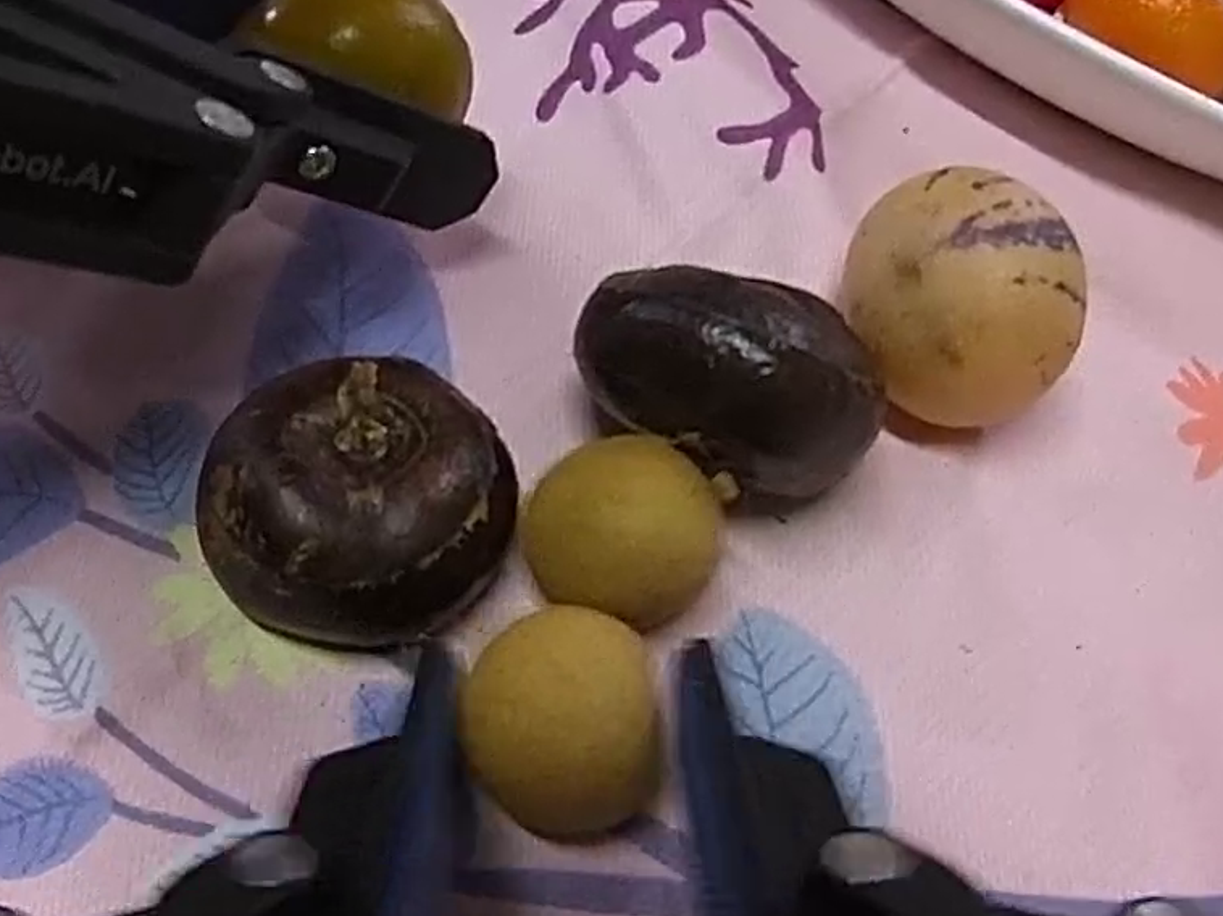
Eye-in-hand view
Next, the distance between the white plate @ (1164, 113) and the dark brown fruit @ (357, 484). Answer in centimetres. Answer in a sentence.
The estimated distance from the dark brown fruit @ (357, 484) to the white plate @ (1164, 113) is 17.5 centimetres.
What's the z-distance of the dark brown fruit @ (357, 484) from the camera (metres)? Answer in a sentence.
The camera is separated from the dark brown fruit @ (357, 484) by 0.123 metres.
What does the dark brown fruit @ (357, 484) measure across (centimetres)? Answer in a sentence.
From the image, the width of the dark brown fruit @ (357, 484) is estimated at 4.2 centimetres.
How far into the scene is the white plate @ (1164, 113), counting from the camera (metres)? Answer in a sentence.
The range from the camera to the white plate @ (1164, 113) is 0.174 metres.
